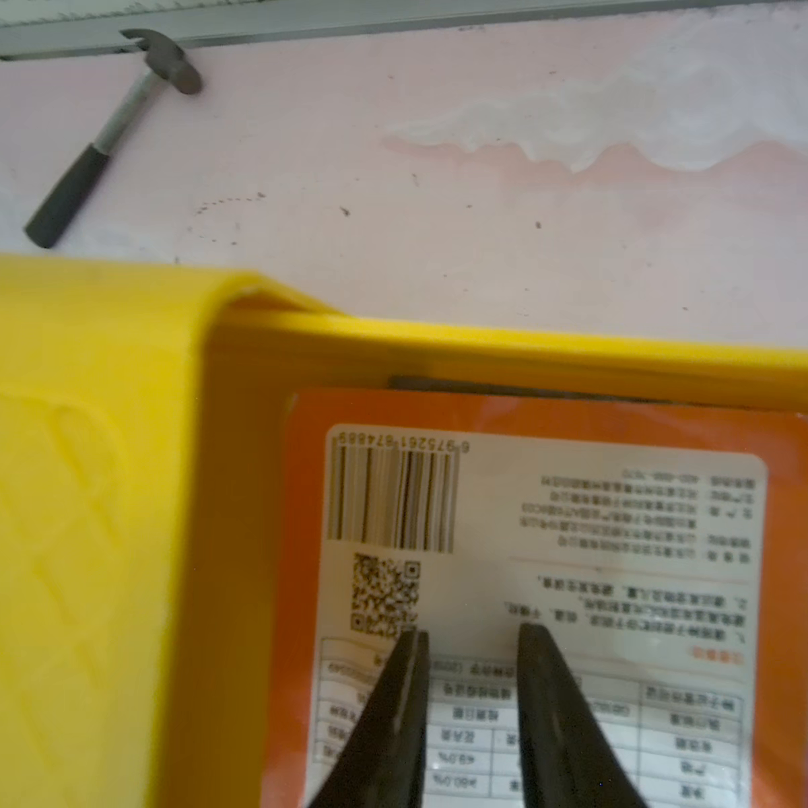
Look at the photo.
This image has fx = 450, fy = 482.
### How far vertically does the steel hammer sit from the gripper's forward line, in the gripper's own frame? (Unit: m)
0.142 meters up

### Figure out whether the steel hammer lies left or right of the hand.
Left

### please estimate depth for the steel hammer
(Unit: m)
0.300 meters

